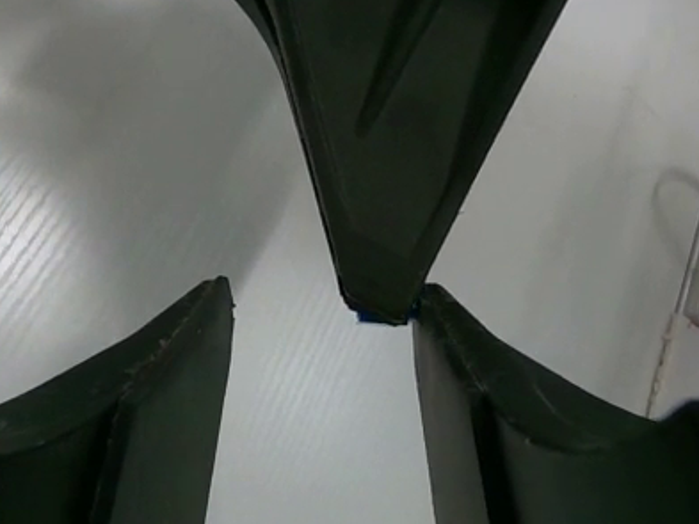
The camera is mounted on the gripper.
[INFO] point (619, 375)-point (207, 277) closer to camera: Point (207, 277)
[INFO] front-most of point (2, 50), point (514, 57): Point (514, 57)
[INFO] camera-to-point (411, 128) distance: 131 millimetres
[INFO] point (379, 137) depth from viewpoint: 131 millimetres
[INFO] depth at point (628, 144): 435 millimetres
